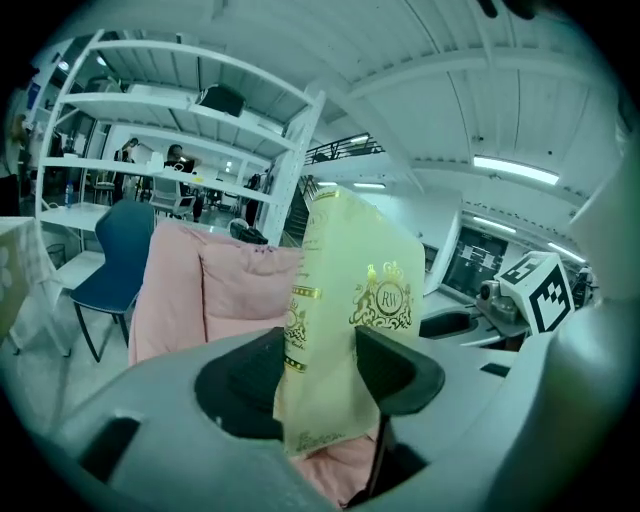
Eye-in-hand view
| farther target (the spot at pixel (428, 147), the spot at pixel (317, 115)) | the spot at pixel (428, 147) |
| camera-to-spot at pixel (365, 120) distance | 6 feet |
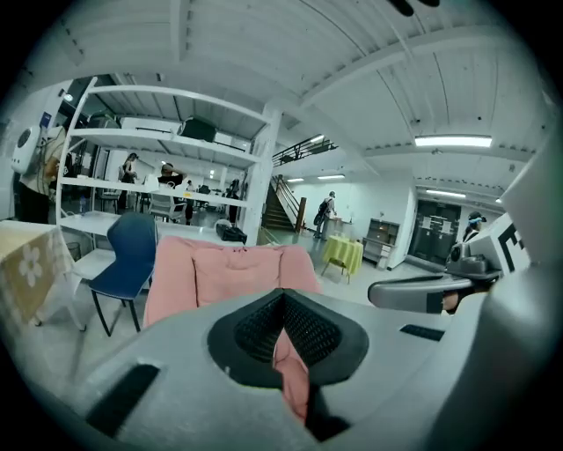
| farther target (the spot at pixel (177, 214), the spot at pixel (378, 179)) | the spot at pixel (378, 179) |
| camera-to-spot at pixel (344, 120) distance | 6 feet |
